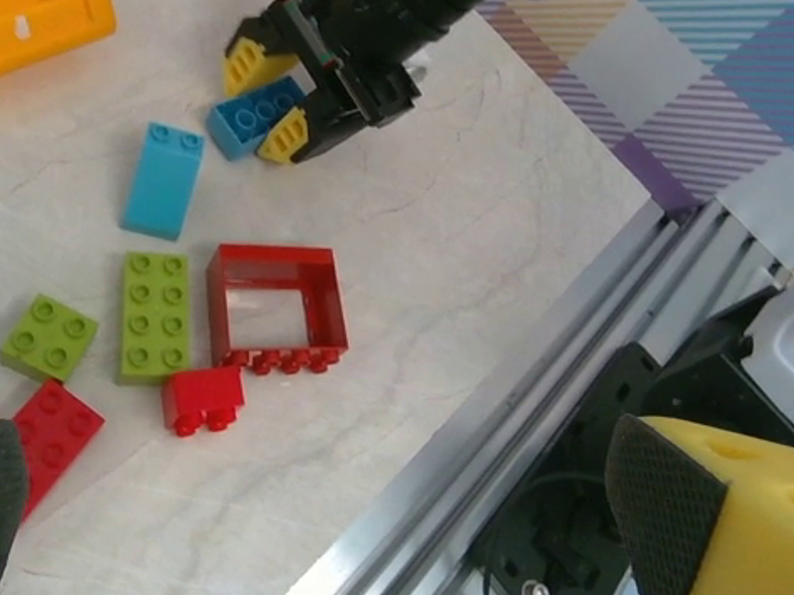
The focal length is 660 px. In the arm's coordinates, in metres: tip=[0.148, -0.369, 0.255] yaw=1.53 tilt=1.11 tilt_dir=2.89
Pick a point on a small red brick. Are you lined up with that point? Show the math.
Small red brick: pixel (204, 400)
Going straight down, the gripper lands at: (94, 592)
Offset right in the image ~ 0.031 m
Offset up in the image ~ 0.074 m
Image right, in the arm's axes = (cos(yaw), sin(yaw)) = (cos(1.53), sin(1.53)) = (0.041, 0.999)
Image up, in the arm's axes = (-sin(yaw), cos(yaw)) = (-0.999, 0.041)
Move = offset right * image right + offset up * image up = 0.031 * (0.041, 0.999) + 0.074 * (-0.999, 0.041) = (-0.073, 0.034) m
New position = tip + move = (0.148, -0.369) + (-0.073, 0.034) = (0.075, -0.335) m
Distance to move = sqrt((-0.073)**2 + 0.034**2) = 0.081 m
Lined up (within 0.02 m)? 0.081 >= 0.02, so no
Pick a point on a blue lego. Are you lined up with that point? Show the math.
Blue lego: pixel (246, 118)
Going straight down, the gripper lands at: (94, 592)
Offset right in the image ~ 0.041 m
Offset up in the image ~ 0.249 m
Image right, in the arm's axes = (cos(yaw), sin(yaw)) = (cos(1.53), sin(1.53)) = (0.041, 0.999)
Image up, in the arm's axes = (-sin(yaw), cos(yaw)) = (-0.999, 0.041)
Move = offset right * image right + offset up * image up = 0.041 * (0.041, 0.999) + 0.249 * (-0.999, 0.041) = (-0.247, 0.051) m
New position = tip + move = (0.148, -0.369) + (-0.247, 0.051) = (-0.099, -0.318) m
Distance to move = sqrt((-0.247)**2 + 0.051**2) = 0.252 m
Lined up (within 0.02 m)? 0.252 >= 0.02, so no
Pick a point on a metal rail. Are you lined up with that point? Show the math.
Metal rail: pixel (524, 390)
Going straight down, the gripper lands at: (94, 592)
Offset right in the image ~ 0.243 m
Offset up in the image ~ 0.118 m
Image right, in the arm's axes = (cos(yaw), sin(yaw)) = (cos(1.53), sin(1.53)) = (0.041, 0.999)
Image up, in the arm's axes = (-sin(yaw), cos(yaw)) = (-0.999, 0.041)
Move = offset right * image right + offset up * image up = 0.243 * (0.041, 0.999) + 0.118 * (-0.999, 0.041) = (-0.108, 0.248) m
New position = tip + move = (0.148, -0.369) + (-0.108, 0.248) = (0.040, -0.121) m
Distance to move = sqrt((-0.108)**2 + 0.248**2) = 0.270 m
Lined up (within 0.02 m)? 0.270 >= 0.02, so no
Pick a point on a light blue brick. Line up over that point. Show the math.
Light blue brick: pixel (162, 180)
Going straight down, the gripper lands at: (94, 592)
Offset right in the image ~ -0.004 m
Offset up in the image ~ 0.188 m
Image right, in the arm's axes = (cos(yaw), sin(yaw)) = (cos(1.53), sin(1.53)) = (0.041, 0.999)
Image up, in the arm's axes = (-sin(yaw), cos(yaw)) = (-0.999, 0.041)
Move = offset right * image right + offset up * image up = -0.004 * (0.041, 0.999) + 0.188 * (-0.999, 0.041) = (-0.188, 0.004) m
New position = tip + move = (0.148, -0.369) + (-0.188, 0.004) = (-0.040, -0.365) m
Distance to move = sqrt((-0.188)**2 + 0.004**2) = 0.188 m
Lined up to begin with (within 0.02 m)? 0.188 >= 0.02, so no
